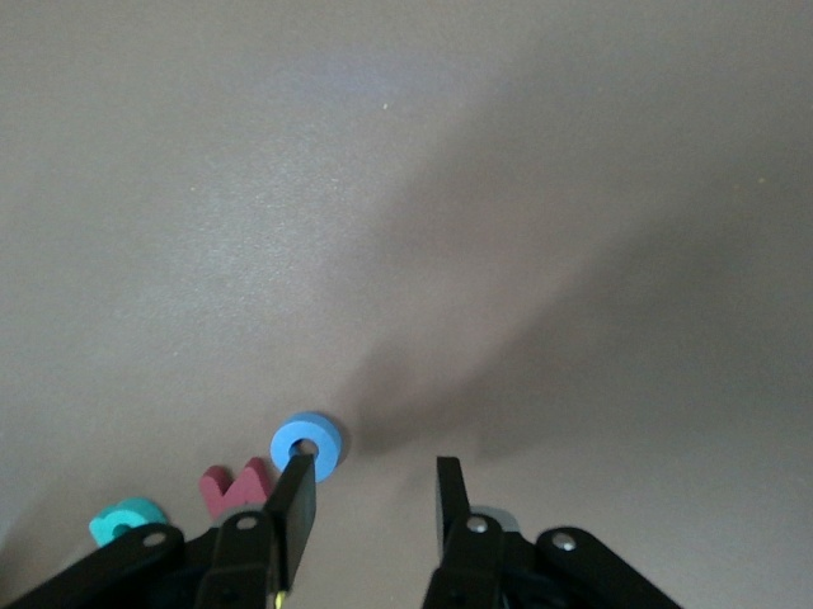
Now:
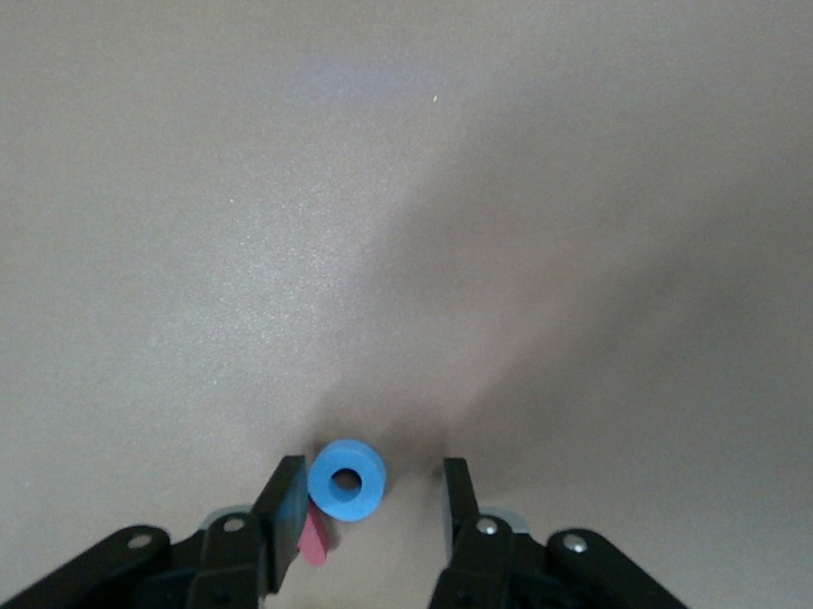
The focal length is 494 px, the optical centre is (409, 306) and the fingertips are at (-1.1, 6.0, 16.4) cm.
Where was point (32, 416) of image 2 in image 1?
[5, 374]
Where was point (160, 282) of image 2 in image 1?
[125, 260]
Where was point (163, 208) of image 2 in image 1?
[127, 191]
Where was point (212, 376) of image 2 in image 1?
[173, 348]
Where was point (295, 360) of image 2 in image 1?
[248, 339]
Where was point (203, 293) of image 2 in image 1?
[165, 273]
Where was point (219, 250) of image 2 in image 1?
[180, 234]
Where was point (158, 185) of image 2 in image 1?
[123, 170]
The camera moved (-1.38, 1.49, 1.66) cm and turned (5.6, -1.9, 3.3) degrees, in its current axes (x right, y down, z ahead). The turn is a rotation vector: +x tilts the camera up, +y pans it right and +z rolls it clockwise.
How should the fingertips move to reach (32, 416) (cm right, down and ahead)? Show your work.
Match in image 1: (5, 374)
Lens distortion: small
With the camera's turn undone = (5, 374) rotated by (-5.6, 1.9, -3.3) degrees = (30, 444)
Disparity in y = 444 - 416 = 28 px
Pixels from centre = 444 - 306 = 138 px
Depth = (focal length * move down - pixels from centre * move ahead) / disparity = (494 * 1.49 - 138 * 1.66) / 28 = (736.06 - 229.08) / 28 = 506.98 / 28 = 18.1 cm
Right of the camera: about -14.0 cm
Down from the camera: about 4.1 cm
From the fingertips = (right, down, depth) - fingertips = (-14.0, 4.1, 18.1) - (-1.1, 6.0, 16.4) = (-12.9, -1.9, 1.7) cm
Between the fingers? no
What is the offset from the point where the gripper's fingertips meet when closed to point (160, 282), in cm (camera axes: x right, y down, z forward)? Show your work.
Match in image 1: (125, 260)
Lens distortion: small
With the camera's turn undone = (125, 260) rotated by (-5.6, 1.9, -3.3) degrees = (146, 324)
Disparity in y = 324 - 282 = 42 px
Pixels from centre = 324 - 306 = 18 px
Depth = (focal length * move down - pixels from centre * move ahead) / disparity = (494 * 1.49 - 18 * 1.66) / 42 = (736.06 - 29.88) / 42 = 706.18 / 42 = 16.8 cm
Right of the camera = (x - centre x) * depth / focal length = (160 - 409) * 16.8 / 494 = -8.5 cm
Down from the camera = (y - centre y) * depth / focal length = (282 - 306) * 16.8 / 494 = -0.8 cm
From the fingertips = (right, down, depth) - fingertips = (-8.5, -0.8, 16.8) - (-1.1, 6.0, 16.4) = (-7.4, -6.8, 0.4) cm
Between the fingers? no
